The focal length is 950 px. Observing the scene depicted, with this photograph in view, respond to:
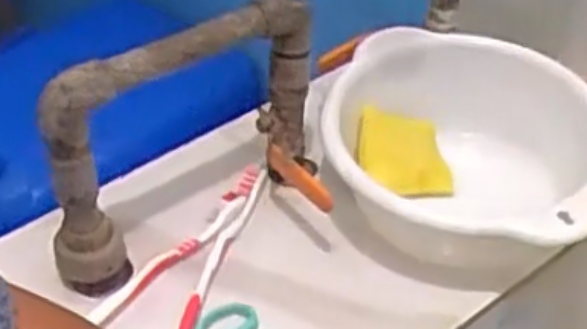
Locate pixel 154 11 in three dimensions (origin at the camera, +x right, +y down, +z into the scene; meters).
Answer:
(-0.232, -0.257, 1.608)

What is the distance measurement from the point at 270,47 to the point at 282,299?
0.177 meters

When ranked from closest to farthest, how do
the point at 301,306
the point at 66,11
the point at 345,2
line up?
the point at 301,306, the point at 345,2, the point at 66,11

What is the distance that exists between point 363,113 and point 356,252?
4.64 inches

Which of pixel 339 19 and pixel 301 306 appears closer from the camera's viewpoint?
pixel 301 306

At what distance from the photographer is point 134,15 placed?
5.413 feet

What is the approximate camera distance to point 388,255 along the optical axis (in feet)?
2.264

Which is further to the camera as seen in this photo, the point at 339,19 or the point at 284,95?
the point at 339,19

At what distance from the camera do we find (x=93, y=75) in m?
0.564

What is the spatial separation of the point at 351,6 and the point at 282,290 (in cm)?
60.8

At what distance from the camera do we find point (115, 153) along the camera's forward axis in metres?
0.810

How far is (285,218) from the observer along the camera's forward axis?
72.9cm

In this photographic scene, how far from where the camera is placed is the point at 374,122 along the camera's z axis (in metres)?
0.745

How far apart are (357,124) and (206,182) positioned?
12.8cm

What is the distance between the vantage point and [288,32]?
651mm

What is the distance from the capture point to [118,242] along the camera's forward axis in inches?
26.14

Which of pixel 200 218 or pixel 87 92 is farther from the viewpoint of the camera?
pixel 200 218

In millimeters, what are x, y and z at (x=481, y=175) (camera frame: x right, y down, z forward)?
(157, 10, 783)

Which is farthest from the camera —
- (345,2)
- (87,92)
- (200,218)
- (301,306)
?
(345,2)

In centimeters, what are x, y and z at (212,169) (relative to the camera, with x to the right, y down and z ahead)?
(-6.5, 0.4, 76.4)

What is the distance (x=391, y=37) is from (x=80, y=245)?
0.307 metres

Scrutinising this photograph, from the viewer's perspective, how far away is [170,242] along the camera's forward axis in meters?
0.711

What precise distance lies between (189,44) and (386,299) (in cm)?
22.4
